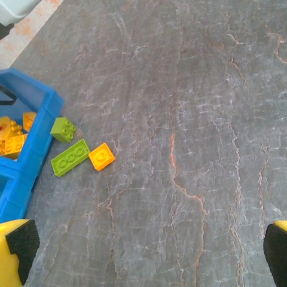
Would you say the long green brick at pixel 69,157 is less than 10 centimetres from the gripper's fingertips? (yes/no)
no
How far must the jaws travel forward to reach the level of the small green brick at pixel 64,129? I need it in centimetres.
28.4
Would the flat orange square at pixel 102,157 remain out ahead of the end effector after it moves 40 centimetres forward? (yes/no)
no
Is the small green brick at pixel 64,129 located at the right of the gripper, in this picture? (yes/no)
no
